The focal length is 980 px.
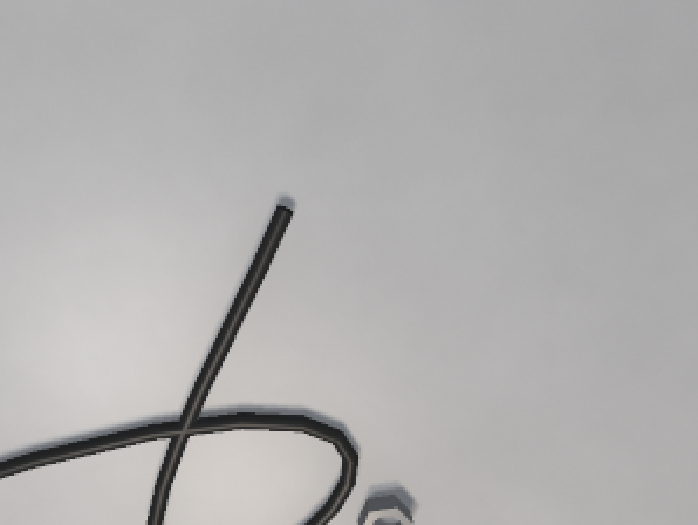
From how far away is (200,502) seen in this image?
39.1cm

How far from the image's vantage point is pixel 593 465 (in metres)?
0.400

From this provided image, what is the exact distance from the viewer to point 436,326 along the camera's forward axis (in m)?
0.375

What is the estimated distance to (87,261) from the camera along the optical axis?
354 mm

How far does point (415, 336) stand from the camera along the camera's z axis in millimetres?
375

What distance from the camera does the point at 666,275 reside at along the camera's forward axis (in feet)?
1.232

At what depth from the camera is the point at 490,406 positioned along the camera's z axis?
1.272 ft

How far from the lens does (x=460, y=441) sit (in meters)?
0.392
